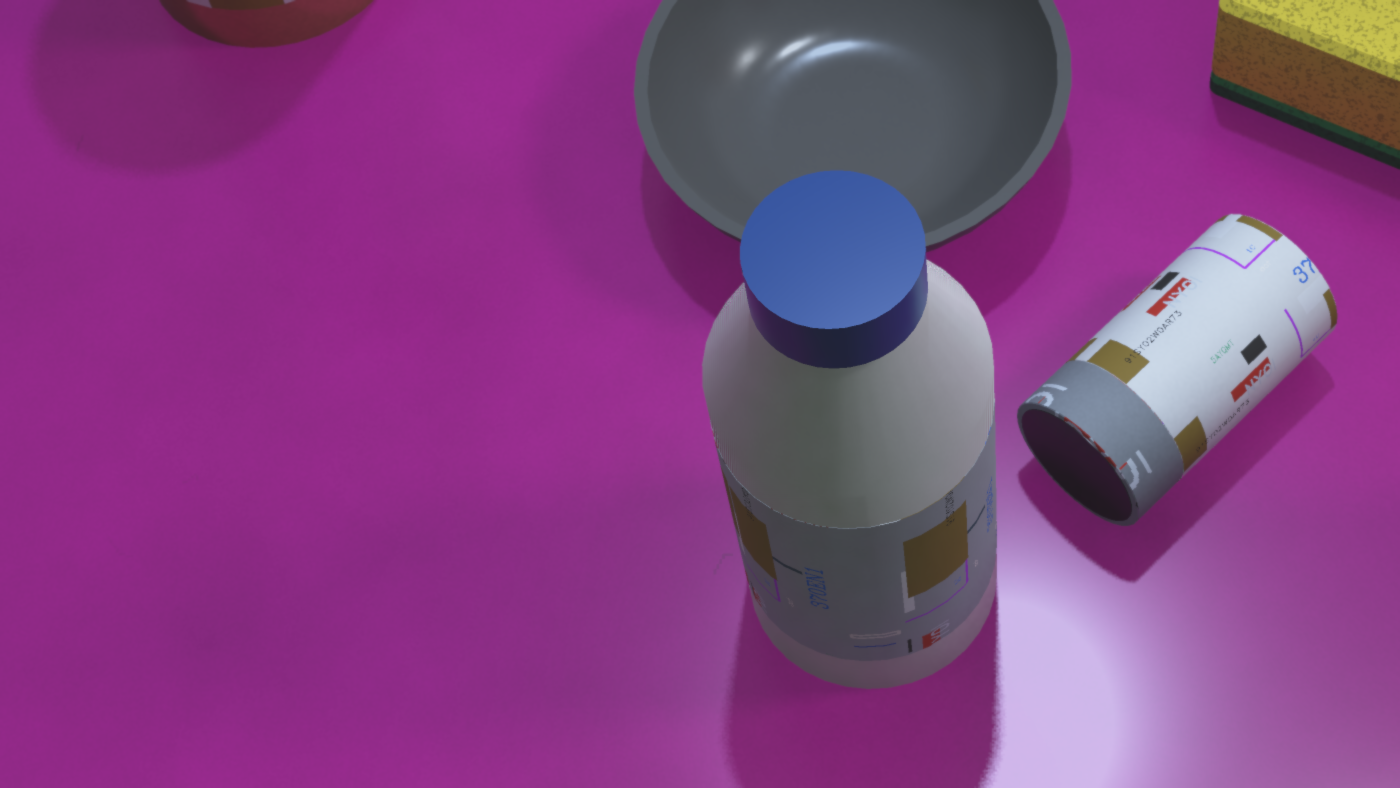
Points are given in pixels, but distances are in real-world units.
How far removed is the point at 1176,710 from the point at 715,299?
136 mm

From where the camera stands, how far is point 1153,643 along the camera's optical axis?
492 millimetres

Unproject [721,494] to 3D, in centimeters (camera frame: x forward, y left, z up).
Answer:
(51.9, -0.5, -2.1)

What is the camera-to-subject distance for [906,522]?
429 mm

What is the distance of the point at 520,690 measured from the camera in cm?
50.3

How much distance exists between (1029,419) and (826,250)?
116 mm

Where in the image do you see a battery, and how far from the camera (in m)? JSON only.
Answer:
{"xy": [1178, 368], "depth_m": 0.485}

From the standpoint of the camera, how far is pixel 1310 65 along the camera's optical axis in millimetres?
524

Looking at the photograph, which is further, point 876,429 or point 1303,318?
point 1303,318

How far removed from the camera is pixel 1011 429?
1.701ft

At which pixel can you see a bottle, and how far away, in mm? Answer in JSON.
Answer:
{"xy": [856, 435], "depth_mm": 409}

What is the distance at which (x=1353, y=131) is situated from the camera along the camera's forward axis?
1.761 feet

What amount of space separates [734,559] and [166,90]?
0.188 meters

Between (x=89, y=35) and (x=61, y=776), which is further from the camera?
(x=89, y=35)

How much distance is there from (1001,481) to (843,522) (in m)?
0.095

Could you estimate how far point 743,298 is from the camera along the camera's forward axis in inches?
16.46

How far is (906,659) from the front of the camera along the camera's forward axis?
483 mm

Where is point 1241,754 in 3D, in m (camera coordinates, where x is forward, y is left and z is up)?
(0.479, -0.106, -0.071)

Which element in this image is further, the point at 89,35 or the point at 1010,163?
the point at 89,35
